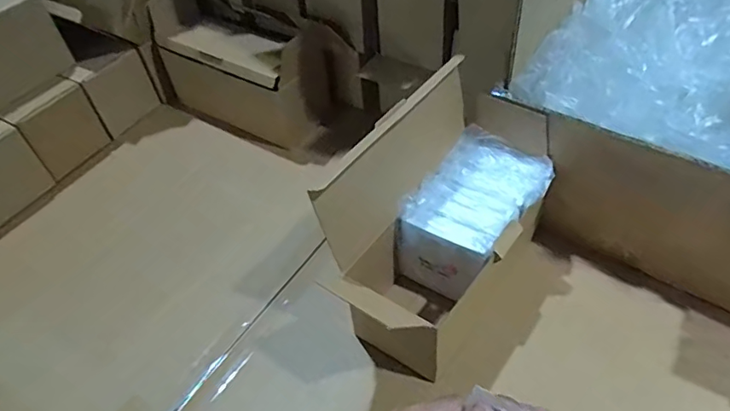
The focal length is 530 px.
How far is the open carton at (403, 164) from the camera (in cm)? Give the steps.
Edges: (461, 55), (431, 380)
Actual size: about 30.3 cm
Size in the image = sqrt((461 - 431)^2 + (380 - 55)^2) = 326 px
Depth = focal length * actual size / size in the image = 530 * 30.3 / 326 = 49.3 cm
